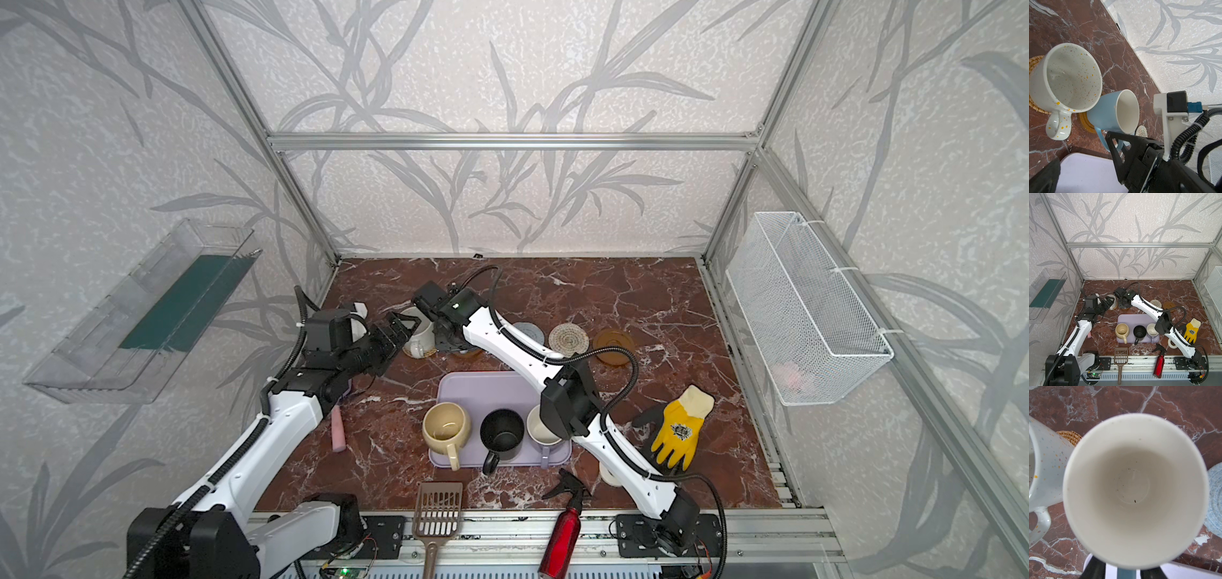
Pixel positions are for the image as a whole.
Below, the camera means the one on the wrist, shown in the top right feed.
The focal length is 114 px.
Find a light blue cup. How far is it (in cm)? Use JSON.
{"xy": [1107, 112], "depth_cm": 21.0}
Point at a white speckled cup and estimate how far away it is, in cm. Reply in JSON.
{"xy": [1067, 79], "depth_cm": 23.7}
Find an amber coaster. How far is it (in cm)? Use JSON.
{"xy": [1083, 121], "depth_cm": 26.6}
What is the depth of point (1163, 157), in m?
0.151
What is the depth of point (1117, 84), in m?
0.389
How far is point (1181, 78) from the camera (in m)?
0.632
